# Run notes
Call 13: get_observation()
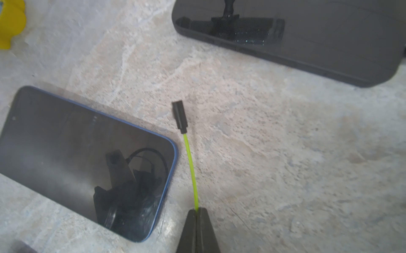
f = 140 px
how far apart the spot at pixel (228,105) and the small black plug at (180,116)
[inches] ~1.4 in
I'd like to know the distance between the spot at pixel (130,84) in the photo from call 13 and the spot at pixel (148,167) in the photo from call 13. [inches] ~2.6 in
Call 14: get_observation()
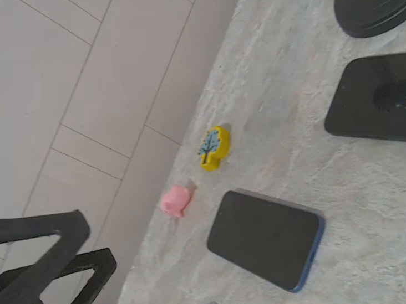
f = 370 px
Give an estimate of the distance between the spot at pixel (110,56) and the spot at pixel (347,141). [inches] ~16.2 in
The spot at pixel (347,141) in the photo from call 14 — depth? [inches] ~13.8 in
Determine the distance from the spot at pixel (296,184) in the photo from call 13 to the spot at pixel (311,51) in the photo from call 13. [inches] ~3.2 in
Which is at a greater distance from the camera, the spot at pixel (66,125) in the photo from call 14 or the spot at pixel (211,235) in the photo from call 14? the spot at pixel (66,125) in the photo from call 14
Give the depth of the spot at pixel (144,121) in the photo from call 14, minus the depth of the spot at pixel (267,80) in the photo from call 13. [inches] 21.8 in
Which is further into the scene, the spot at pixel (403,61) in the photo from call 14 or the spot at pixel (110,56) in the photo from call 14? the spot at pixel (110,56) in the photo from call 14
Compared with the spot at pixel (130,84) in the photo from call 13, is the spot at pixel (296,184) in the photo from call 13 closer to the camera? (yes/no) yes
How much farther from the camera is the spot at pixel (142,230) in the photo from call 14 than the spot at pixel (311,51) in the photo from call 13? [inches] 22.6 in
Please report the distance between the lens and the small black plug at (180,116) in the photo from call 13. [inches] ~3.8 in
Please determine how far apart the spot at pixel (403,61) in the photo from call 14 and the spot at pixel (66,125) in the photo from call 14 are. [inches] ~18.5 in
